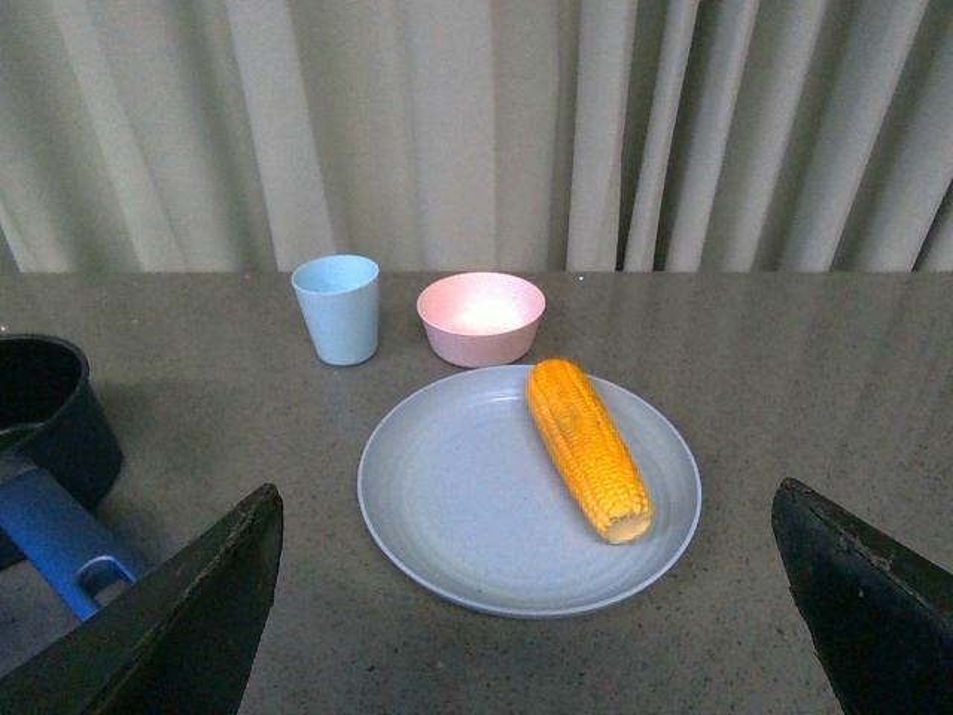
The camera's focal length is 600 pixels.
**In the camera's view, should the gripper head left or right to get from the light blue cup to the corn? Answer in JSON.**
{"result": "right"}

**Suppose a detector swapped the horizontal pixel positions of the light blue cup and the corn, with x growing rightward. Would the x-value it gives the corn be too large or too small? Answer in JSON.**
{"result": "too small"}

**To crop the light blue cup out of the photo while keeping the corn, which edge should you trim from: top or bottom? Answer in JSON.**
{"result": "top"}

